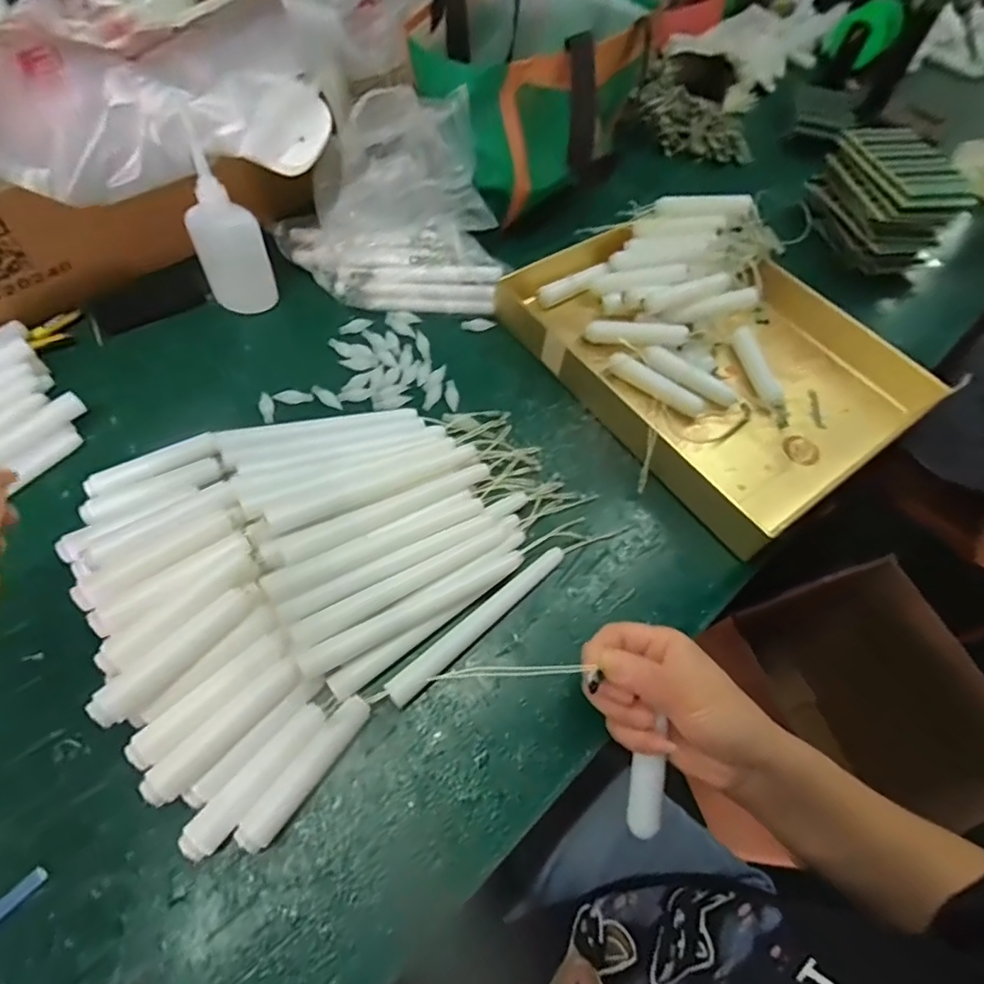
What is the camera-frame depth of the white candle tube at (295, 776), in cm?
31.0
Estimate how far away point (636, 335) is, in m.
0.488
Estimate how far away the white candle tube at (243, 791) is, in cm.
30.7
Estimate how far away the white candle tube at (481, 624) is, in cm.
36.6
